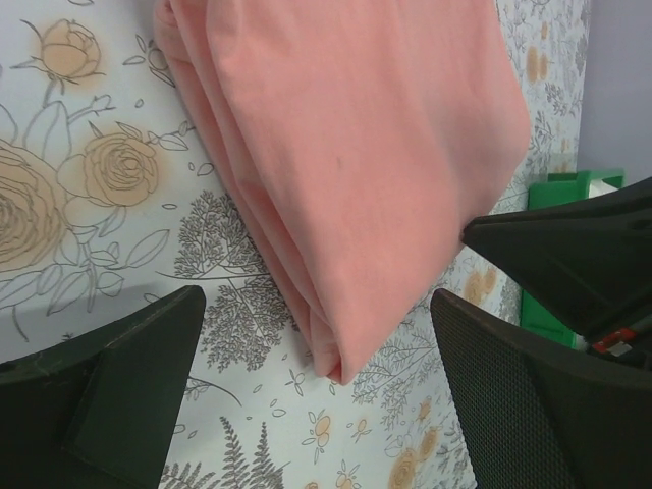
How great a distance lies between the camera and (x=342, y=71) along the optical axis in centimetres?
17.2

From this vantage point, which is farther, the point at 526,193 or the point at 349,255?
the point at 526,193

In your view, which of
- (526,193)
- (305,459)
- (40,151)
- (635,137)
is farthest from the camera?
(635,137)

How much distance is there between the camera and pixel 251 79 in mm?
140

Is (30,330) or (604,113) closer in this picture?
(30,330)

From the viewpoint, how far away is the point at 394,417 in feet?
0.99

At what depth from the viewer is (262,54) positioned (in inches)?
5.58

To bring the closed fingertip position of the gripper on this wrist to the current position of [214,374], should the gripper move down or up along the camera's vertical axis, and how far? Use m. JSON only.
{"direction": "down", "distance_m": 0.039}

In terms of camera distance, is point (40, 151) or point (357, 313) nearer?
point (40, 151)

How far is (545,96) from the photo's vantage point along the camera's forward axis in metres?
0.48

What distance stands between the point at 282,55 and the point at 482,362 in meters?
0.12

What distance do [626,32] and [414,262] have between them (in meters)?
0.63

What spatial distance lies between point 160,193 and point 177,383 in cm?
7.3

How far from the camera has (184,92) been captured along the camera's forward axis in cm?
15.3

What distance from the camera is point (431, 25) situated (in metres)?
0.22

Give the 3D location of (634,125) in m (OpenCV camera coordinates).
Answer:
(0.469, -0.181, 0.585)

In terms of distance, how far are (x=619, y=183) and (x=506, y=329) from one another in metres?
0.62

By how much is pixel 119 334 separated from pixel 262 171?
0.08 meters

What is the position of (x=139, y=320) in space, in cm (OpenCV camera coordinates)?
(-4.7, 1.9, 10.5)

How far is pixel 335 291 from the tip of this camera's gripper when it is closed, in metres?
0.03

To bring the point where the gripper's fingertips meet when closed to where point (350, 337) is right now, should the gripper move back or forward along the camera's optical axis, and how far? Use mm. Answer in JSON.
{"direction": "forward", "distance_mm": 43}

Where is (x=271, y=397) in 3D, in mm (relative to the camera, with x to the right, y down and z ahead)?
(-24, 78, 208)

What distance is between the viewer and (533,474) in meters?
0.08

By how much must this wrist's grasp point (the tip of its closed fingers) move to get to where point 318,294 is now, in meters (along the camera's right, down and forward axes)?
(0.002, 0.003, 0.030)

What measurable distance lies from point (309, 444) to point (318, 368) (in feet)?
0.18

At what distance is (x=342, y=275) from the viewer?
17.9 cm

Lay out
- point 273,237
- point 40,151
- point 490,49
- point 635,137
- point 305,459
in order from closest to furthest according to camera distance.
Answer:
point 40,151, point 273,237, point 305,459, point 490,49, point 635,137
